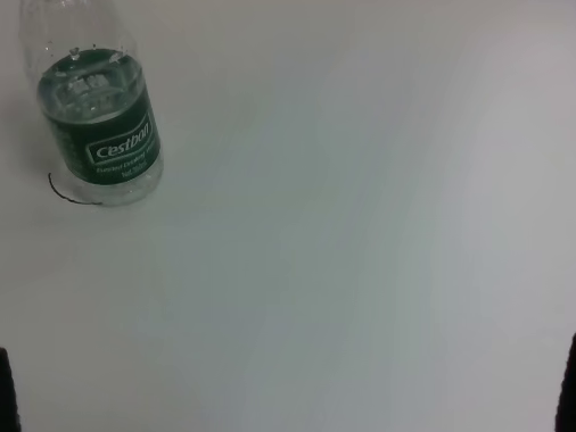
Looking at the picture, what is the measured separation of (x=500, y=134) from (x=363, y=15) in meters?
0.159

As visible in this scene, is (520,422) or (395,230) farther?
(395,230)

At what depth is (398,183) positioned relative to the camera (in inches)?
17.83

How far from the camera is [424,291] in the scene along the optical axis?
401 millimetres

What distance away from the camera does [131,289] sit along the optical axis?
1.308ft

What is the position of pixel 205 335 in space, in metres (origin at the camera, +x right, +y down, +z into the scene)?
(-0.046, 0.067, 0.380)

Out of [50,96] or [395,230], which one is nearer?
[50,96]

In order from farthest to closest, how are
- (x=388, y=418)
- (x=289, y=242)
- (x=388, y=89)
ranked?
(x=388, y=89), (x=289, y=242), (x=388, y=418)

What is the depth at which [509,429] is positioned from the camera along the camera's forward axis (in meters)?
0.350

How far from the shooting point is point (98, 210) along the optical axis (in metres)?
0.435

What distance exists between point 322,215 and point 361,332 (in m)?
0.086

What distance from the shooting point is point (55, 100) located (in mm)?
363

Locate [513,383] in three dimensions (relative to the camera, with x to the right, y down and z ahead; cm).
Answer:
(11.9, 8.9, 36.6)

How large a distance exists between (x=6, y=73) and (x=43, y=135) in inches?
3.02

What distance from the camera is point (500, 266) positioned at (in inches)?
16.25

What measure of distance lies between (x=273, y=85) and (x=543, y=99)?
0.194 m

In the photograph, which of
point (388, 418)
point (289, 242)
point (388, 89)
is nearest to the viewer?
point (388, 418)

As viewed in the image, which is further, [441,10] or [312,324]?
[441,10]

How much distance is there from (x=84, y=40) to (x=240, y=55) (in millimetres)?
199

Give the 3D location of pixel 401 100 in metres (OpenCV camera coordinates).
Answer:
(0.082, -0.083, 0.503)

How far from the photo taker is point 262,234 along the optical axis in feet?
1.396

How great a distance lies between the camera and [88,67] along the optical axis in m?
0.355

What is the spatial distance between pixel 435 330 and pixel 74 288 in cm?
20.9
